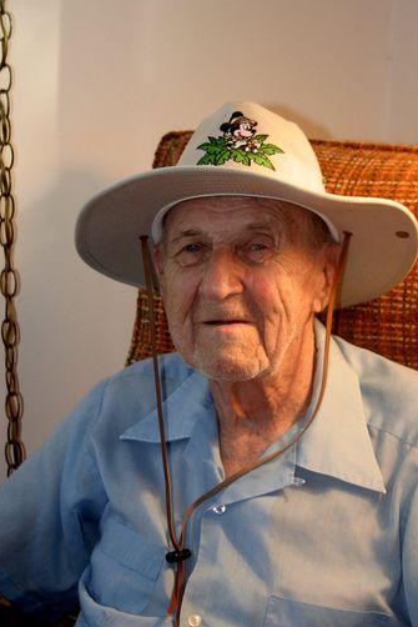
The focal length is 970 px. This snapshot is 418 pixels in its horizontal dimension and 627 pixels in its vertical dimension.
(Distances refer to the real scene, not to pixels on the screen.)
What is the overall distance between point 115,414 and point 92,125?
2.50 feet

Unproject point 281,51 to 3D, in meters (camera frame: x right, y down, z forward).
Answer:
(0.17, -0.61, 2.26)

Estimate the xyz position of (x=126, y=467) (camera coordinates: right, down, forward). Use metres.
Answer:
(-0.11, 0.21, 1.35)

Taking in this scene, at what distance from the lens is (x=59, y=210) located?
1.94m

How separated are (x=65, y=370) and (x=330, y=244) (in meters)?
0.81

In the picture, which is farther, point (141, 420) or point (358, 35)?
point (358, 35)

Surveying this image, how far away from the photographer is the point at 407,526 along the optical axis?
1.16 metres

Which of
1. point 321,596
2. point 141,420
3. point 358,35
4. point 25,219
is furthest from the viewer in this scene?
point 358,35

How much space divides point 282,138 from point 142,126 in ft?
2.59

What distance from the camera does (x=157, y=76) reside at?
203 centimetres

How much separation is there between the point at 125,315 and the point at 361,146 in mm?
776

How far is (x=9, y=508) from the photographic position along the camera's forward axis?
4.64 feet

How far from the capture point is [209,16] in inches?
82.4

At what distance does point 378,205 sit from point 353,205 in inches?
1.5

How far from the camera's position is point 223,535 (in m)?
1.23

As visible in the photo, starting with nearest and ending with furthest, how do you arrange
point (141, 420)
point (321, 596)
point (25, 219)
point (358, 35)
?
point (321, 596)
point (141, 420)
point (25, 219)
point (358, 35)

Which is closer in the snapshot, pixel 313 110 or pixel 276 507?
pixel 276 507

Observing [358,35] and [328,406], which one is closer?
[328,406]

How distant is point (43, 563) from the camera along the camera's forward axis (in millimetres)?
1440

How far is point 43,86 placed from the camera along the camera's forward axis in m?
1.85

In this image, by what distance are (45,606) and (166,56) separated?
1.14 metres

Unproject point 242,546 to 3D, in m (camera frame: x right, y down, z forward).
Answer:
(0.04, 0.29, 1.22)

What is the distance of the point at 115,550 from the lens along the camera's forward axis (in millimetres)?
1316
